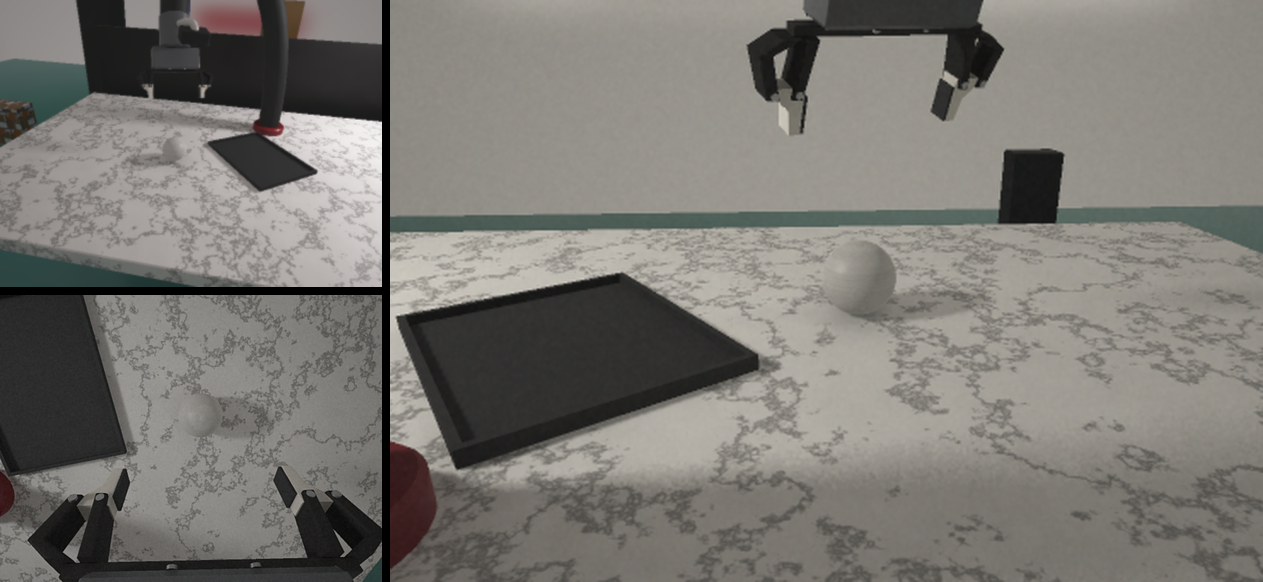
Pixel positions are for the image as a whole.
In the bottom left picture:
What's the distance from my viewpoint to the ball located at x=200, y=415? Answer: approx. 8.2 in
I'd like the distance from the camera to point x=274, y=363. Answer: approx. 10.0 in
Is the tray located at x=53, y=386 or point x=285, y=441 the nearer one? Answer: the tray located at x=53, y=386
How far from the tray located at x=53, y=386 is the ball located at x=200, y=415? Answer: approx. 7.8 in
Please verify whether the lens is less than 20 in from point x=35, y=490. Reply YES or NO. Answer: YES
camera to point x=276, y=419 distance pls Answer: approx. 10.7 in
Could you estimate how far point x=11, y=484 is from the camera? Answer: approx. 10.7 in
